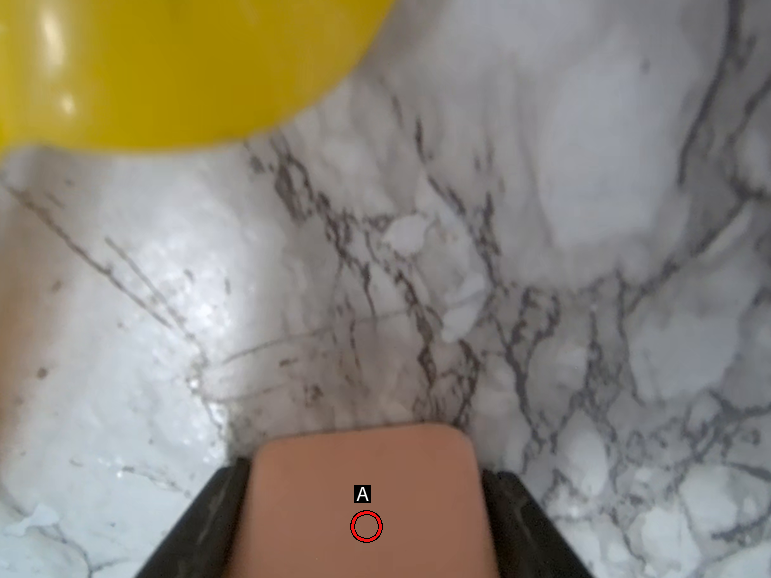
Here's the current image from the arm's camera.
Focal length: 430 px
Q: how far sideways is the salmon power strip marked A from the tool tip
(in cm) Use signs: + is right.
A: +0.1
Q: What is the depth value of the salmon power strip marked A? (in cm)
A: 7.9
